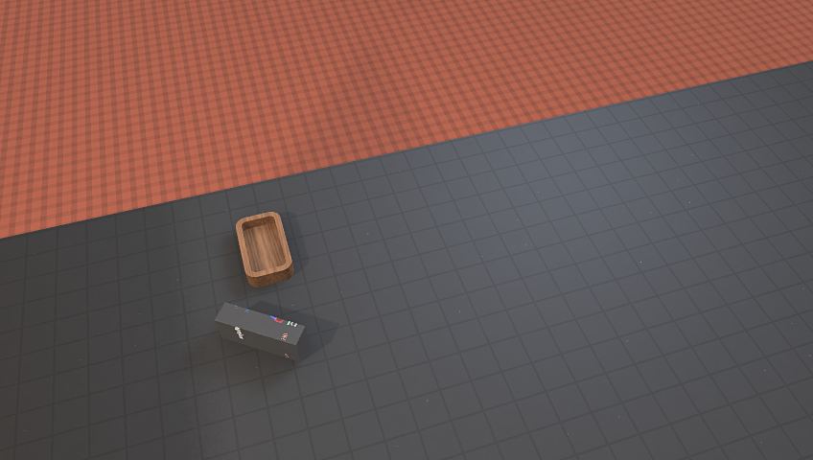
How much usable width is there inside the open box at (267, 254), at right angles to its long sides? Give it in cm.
~5.2 centimeters

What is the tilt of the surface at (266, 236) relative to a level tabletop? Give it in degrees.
~0 degrees

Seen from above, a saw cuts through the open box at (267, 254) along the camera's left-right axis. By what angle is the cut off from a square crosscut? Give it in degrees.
~18 degrees

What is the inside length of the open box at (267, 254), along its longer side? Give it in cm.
~10.1 centimeters

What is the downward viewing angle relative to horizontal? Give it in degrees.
~51 degrees

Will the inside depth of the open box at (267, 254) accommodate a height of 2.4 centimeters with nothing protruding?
No

